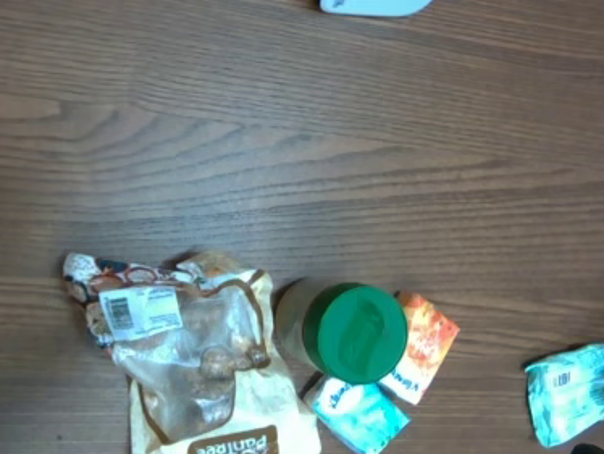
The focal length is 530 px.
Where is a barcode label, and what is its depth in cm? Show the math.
Position in the image: (139, 307)
Edges: (106, 318), (177, 304)
Apparent size = sqrt((177 - 106)**2 + (318 - 304)**2) = 72 px
Real size ~ 4.8 cm
Distance = focal length * real size / apparent size = 530 * 4.8 / 72 = 35.3 cm
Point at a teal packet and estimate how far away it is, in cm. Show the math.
Position in the image: (359, 412)
Edges: (333, 434), (378, 389)
Apparent size = sqrt((378 - 333)**2 + (434 - 389)**2) = 64 px
Real size ~ 4.9 cm
Distance = focal length * real size / apparent size = 530 * 4.9 / 64 = 40.6 cm
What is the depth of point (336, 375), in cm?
34.0
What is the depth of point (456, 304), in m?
0.455
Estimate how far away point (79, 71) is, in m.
0.364
